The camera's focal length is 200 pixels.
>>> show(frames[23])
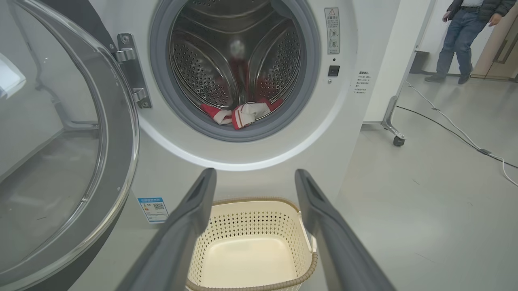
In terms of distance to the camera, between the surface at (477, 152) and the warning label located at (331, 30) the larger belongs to the surface at (477, 152).
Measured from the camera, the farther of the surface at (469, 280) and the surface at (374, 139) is the surface at (374, 139).
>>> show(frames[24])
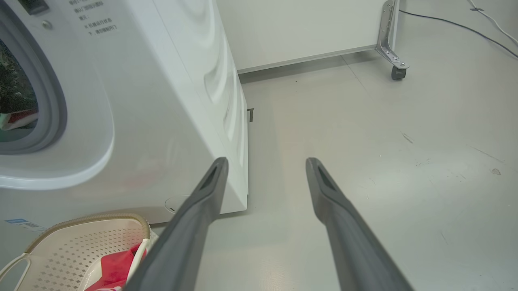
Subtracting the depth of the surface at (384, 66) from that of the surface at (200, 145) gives -500 mm.
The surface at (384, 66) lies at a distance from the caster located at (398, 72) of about 127 mm.
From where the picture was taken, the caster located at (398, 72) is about 694 mm away.
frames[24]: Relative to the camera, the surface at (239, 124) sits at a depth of 561 mm.
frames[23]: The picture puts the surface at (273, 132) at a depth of 447 mm.
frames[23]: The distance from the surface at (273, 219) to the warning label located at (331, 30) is 458 mm.
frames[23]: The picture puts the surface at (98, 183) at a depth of 268 mm.
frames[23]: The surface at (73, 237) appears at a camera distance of 209 mm.
